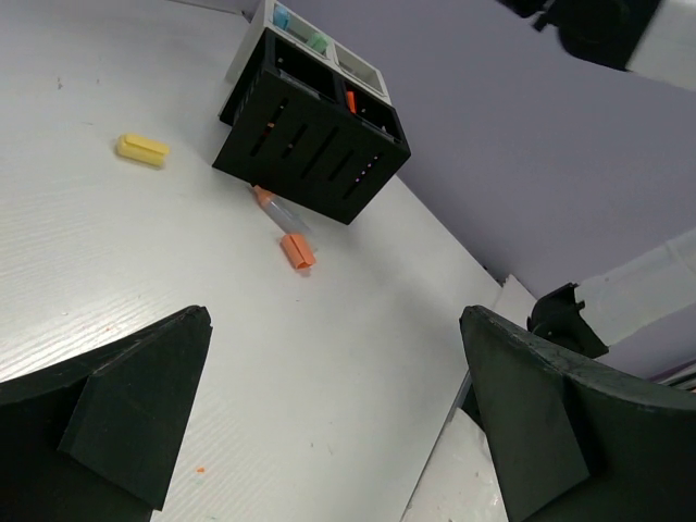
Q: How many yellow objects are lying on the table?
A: There is one yellow object on the table.
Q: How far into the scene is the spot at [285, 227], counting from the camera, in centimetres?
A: I'd say 47.8 cm.
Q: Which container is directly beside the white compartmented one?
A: A black container is right next to the white one.
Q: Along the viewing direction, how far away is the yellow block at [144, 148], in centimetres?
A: Close to 40.2 cm.
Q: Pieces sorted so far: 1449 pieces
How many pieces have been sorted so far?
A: 1449 pieces
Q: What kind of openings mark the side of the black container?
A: The side of the black container has a row of narrow slots cut into it.
